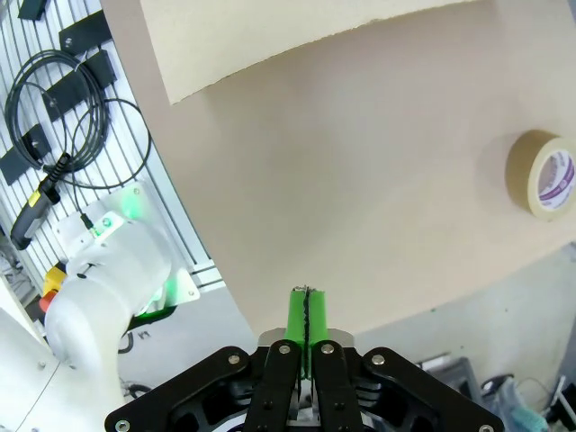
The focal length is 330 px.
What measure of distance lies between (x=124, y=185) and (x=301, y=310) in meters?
0.484

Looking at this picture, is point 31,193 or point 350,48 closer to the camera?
point 350,48

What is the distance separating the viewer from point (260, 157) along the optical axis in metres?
0.347

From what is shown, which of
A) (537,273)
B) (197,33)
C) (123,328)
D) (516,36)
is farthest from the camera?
(537,273)

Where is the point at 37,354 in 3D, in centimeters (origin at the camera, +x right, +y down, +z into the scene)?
(-24.7, 12.8, 23.2)

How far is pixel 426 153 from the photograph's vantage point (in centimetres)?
34.5

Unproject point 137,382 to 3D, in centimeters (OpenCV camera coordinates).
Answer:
(-95.1, 99.5, 172.4)

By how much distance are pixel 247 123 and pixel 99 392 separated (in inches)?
13.56

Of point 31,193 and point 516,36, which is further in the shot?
point 31,193

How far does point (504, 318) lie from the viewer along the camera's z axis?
1.559 metres

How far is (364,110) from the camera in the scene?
328 millimetres

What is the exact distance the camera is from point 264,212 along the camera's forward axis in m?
0.372

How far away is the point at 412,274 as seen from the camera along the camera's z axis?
405 millimetres

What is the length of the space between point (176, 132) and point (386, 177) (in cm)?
24.0

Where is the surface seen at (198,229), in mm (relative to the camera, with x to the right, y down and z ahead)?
(-108, 8, 379)

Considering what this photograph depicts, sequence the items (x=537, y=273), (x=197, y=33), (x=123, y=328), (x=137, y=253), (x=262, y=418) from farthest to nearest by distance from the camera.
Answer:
1. (x=537, y=273)
2. (x=137, y=253)
3. (x=123, y=328)
4. (x=197, y=33)
5. (x=262, y=418)

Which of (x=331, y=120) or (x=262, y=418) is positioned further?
(x=331, y=120)

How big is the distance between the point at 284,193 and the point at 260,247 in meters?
0.072

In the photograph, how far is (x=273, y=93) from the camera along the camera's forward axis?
1.052 feet

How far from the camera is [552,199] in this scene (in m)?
0.320

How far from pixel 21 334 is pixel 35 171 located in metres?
0.399

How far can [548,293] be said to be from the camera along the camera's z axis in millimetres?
1508

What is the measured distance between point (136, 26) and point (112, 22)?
0.033m
